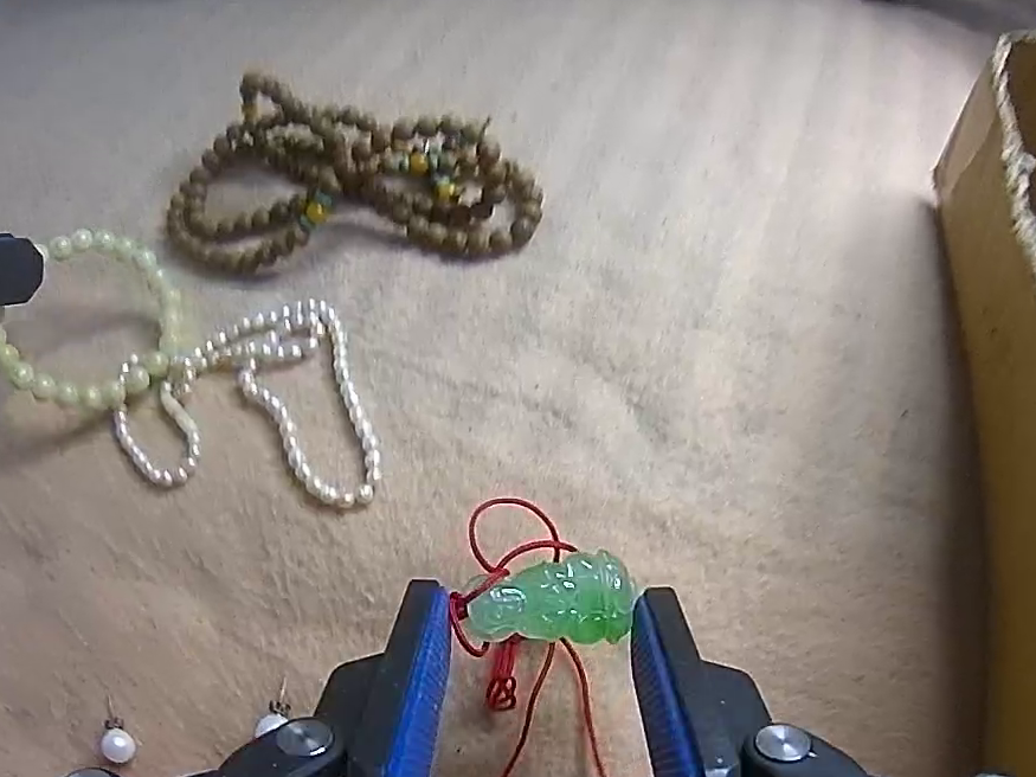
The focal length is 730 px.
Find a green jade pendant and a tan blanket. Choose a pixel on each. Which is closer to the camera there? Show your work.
Green jade pendant: at (581, 596), depth ≈ 12.1 cm
Tan blanket: at (713, 366), depth ≈ 18.0 cm
Comparison: 12.1 < 18.0
Closer to the camera: green jade pendant
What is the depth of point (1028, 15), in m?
0.261
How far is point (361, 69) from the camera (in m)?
0.252
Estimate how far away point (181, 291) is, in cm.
20.7
